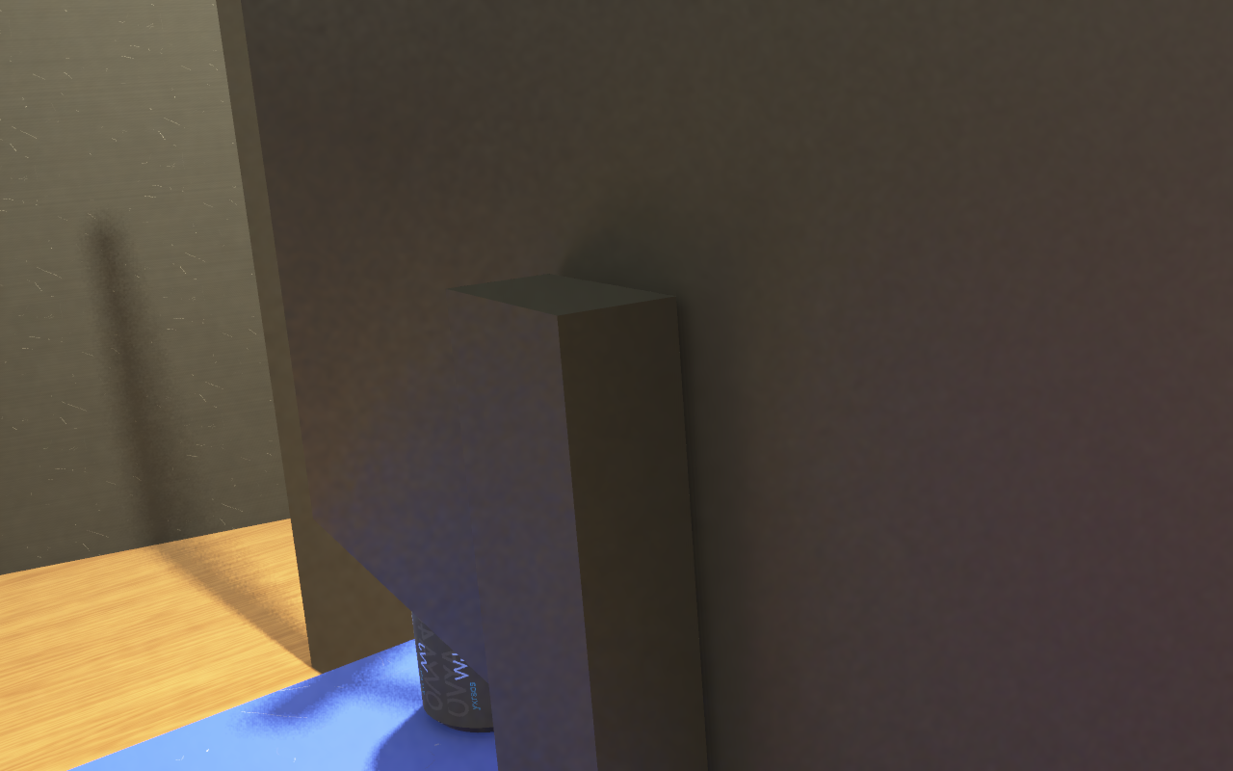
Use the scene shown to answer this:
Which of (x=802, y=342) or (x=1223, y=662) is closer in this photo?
(x=1223, y=662)

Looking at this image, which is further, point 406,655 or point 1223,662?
point 406,655

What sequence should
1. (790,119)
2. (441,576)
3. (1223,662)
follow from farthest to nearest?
(441,576), (790,119), (1223,662)

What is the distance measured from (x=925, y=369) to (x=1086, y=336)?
29mm

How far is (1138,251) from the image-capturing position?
13.9 centimetres

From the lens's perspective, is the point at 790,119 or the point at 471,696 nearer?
the point at 790,119

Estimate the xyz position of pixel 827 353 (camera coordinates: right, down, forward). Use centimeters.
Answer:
(3.4, -0.5, 19.2)

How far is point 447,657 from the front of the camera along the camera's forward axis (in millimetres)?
629

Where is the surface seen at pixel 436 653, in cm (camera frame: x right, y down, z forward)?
(-9.4, 14.0, 63.3)

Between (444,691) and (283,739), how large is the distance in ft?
0.311

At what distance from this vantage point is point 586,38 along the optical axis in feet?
0.798

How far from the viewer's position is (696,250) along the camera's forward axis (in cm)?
22.1

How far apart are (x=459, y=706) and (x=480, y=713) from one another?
0.037ft

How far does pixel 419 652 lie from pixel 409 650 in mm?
108

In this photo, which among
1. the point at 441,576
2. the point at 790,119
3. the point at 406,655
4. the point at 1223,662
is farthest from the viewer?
the point at 406,655

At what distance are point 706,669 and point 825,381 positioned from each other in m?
0.079

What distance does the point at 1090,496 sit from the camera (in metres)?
0.151

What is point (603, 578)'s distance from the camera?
0.229m

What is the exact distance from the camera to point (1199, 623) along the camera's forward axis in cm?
14.0

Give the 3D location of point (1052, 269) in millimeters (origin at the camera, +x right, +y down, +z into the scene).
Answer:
(54, -14, 150)

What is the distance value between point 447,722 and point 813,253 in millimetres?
506

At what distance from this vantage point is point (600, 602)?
9.04 inches

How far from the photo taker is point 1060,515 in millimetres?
156
